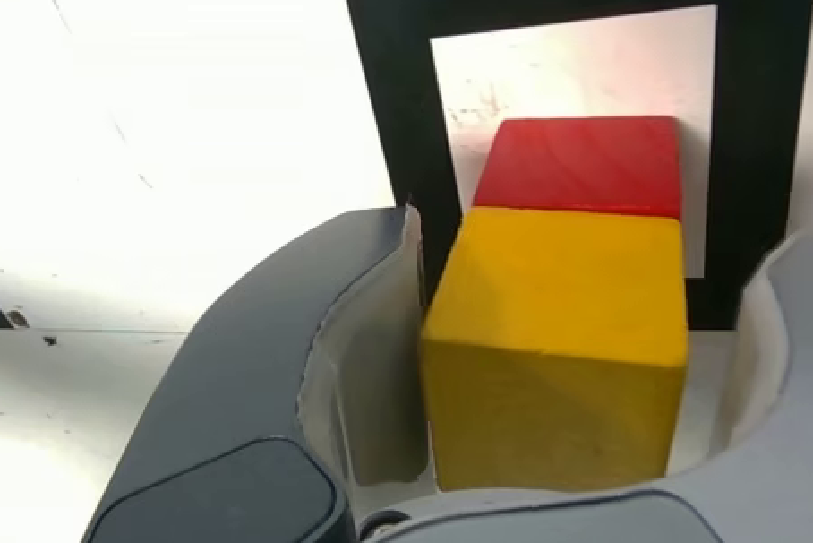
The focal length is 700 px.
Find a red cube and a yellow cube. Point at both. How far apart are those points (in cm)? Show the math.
Red cube: at (615, 165), depth ≈ 14.5 cm
Yellow cube: at (554, 336), depth ≈ 10.9 cm
Gap in the image plane ≈ 3.8 cm
Depth gap = 14.5 − 10.9 = 3.6 cm
Total distance = √(gap in the image plane² + depth gap²) = √(3.8² + 3.6²) = 5.2 cm
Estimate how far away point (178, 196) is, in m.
0.21
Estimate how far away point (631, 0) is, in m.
0.15
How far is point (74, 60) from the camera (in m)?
0.19
